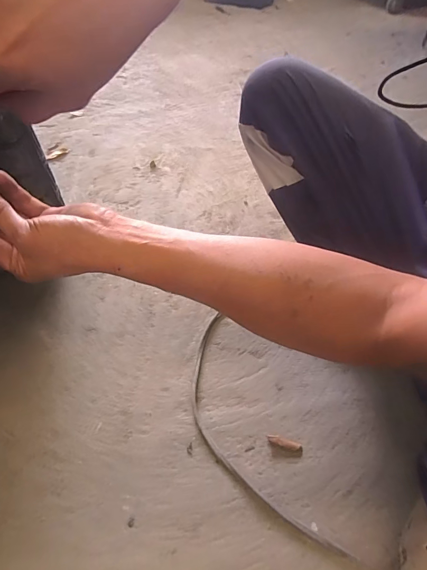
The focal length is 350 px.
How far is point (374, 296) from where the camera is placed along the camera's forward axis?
267mm

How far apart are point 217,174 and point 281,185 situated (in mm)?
592

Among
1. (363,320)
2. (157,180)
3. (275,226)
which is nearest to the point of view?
(363,320)

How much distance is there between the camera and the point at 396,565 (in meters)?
0.448

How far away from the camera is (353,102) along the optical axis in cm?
45.8

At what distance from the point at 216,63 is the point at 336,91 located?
152.0 centimetres

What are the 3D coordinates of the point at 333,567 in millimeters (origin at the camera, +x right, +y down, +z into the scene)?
(154, 361, 451)

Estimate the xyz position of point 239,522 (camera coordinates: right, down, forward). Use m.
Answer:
(0.036, 0.324, 0.481)

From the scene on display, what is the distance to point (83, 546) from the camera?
1.539ft

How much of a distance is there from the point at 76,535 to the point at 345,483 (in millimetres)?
382

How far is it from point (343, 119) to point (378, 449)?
0.480 meters

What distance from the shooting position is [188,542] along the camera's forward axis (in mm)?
468

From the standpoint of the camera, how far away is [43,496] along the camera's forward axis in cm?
51.0

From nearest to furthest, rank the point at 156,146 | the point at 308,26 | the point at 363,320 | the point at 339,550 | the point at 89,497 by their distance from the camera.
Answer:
the point at 363,320 → the point at 339,550 → the point at 89,497 → the point at 156,146 → the point at 308,26

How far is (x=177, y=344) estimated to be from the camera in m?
0.674

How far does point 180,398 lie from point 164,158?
0.798m

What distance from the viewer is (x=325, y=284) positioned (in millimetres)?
275

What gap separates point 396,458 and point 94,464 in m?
0.459

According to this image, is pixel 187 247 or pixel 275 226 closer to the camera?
pixel 187 247

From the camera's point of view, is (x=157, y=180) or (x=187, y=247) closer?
(x=187, y=247)

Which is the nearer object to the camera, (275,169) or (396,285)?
(396,285)

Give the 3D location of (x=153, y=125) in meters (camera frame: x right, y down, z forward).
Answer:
(-0.223, -0.591, 1.309)

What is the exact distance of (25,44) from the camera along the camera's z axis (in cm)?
19.8
